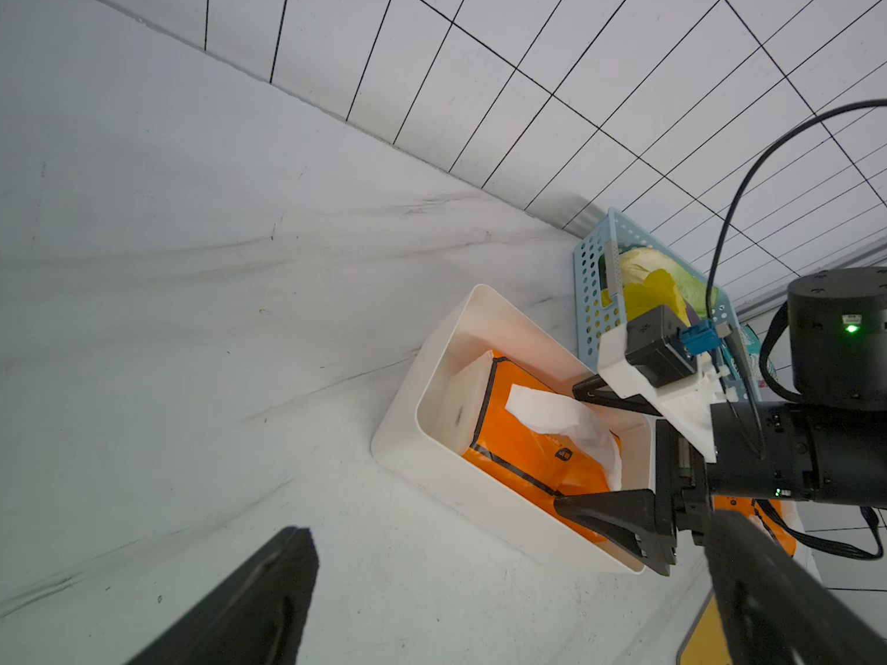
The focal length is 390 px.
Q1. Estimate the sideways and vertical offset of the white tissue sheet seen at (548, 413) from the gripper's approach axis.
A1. right: 4.4 cm; down: 10.2 cm

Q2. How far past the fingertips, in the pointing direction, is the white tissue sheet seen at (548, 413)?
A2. approx. 16.7 cm

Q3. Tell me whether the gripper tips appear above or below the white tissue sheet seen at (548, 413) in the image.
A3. below

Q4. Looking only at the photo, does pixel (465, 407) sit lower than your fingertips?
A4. no

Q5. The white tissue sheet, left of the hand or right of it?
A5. right

